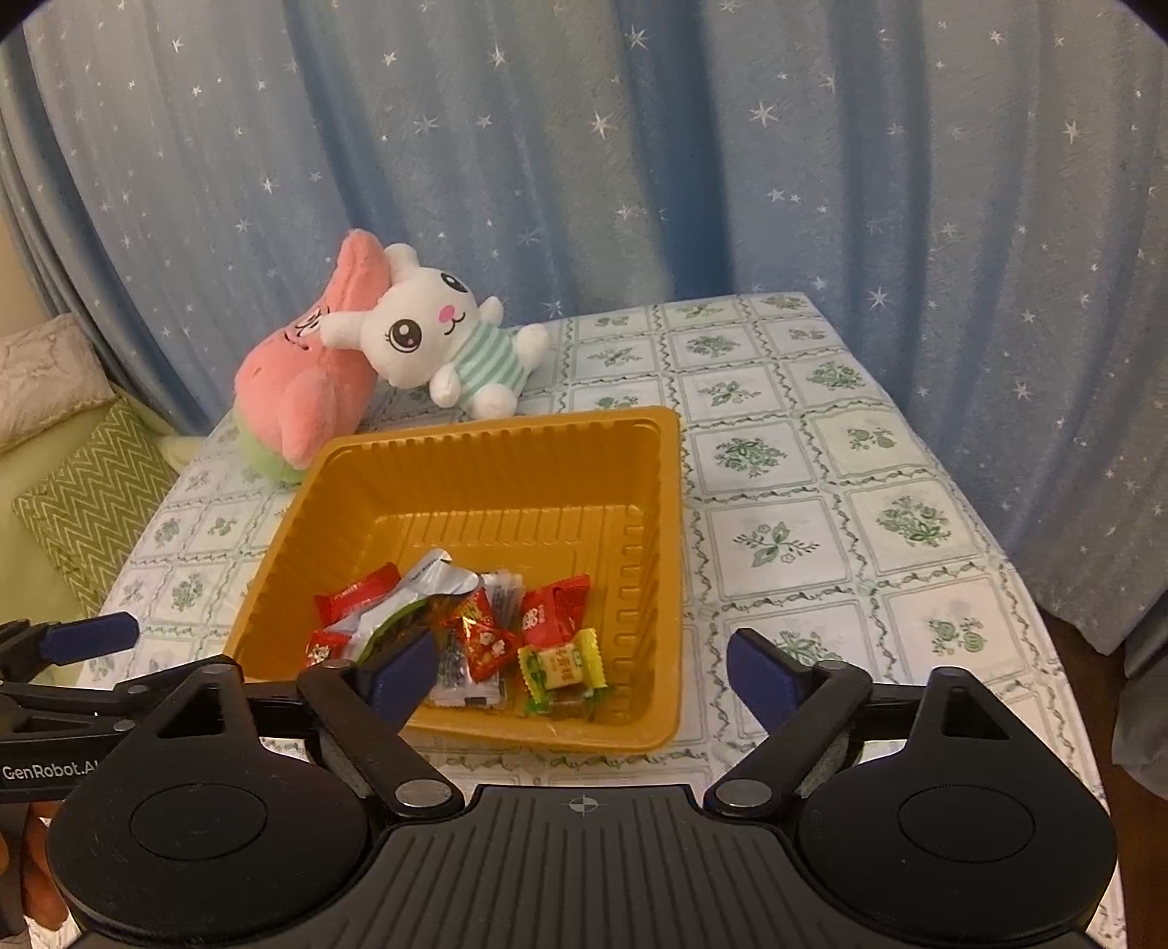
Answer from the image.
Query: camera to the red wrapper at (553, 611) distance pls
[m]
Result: ~0.300 metres.
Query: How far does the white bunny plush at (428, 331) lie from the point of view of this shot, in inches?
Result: ~16.6 inches.
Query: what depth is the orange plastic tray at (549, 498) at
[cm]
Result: ~38.2 centimetres.
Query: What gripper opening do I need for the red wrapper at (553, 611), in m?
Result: ~0.039 metres.
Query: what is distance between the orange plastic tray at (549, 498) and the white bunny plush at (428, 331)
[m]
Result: ~0.179 metres.
